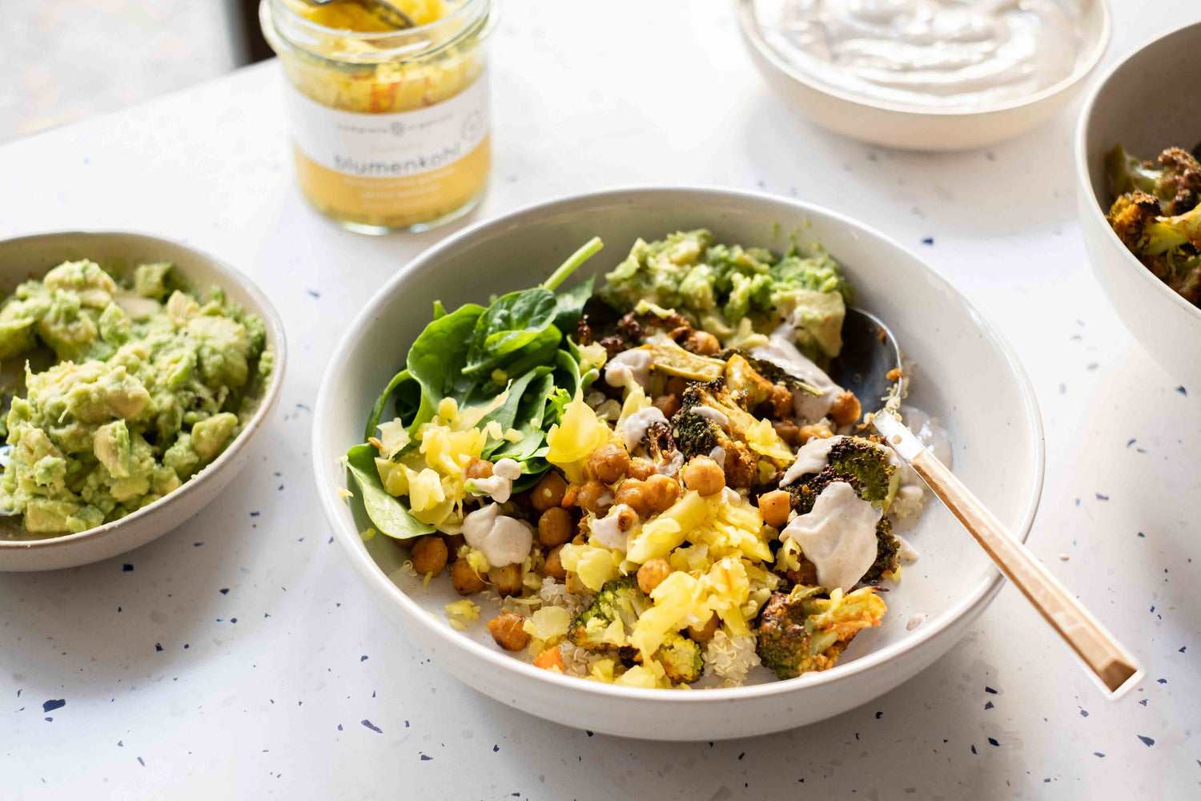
The camera sees the spot at 171,469 at a depth of forty-eight centimetres.
The camera sees the charred broccoli at 869,486 at a depth of forty-seven centimetres.
The camera sees the spot at 999,121 at a depth of sixty centimetres.
The camera sees the spot at 731,597 at a depth of forty-four centimetres.
The camera sees the spot at 972,199 at a depth of sixty-three centimetres.
Measured point to point, the spot at 731,597 and the charred broccoli at 869,486 are six centimetres apart.
